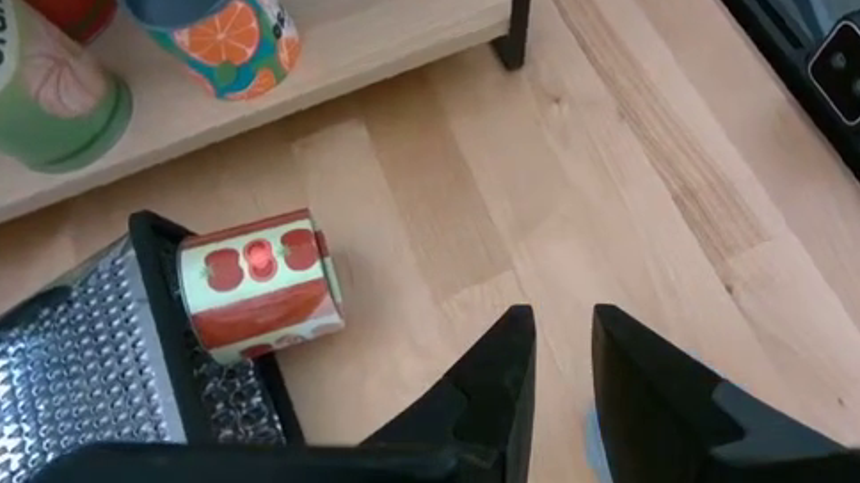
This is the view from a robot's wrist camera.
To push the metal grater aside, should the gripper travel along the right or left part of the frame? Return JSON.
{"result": "left"}
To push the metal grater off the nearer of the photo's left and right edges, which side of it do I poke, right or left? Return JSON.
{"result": "right"}
